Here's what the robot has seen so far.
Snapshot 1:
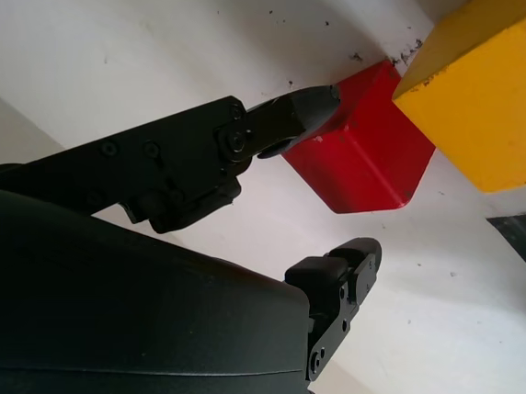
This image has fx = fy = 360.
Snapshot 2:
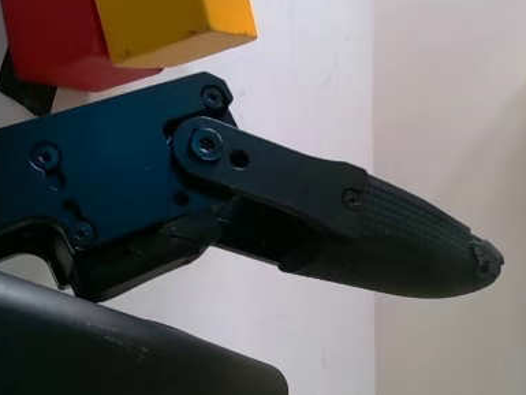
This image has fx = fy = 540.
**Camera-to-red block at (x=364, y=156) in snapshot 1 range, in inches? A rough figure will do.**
about 6 in

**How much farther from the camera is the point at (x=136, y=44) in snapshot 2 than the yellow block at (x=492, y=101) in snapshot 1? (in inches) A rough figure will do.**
5 in

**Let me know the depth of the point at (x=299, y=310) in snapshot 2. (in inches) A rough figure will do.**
about 19 in

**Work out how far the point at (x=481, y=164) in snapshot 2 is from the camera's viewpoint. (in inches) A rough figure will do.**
about 32 in

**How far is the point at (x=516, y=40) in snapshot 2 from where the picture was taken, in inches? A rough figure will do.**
about 36 in

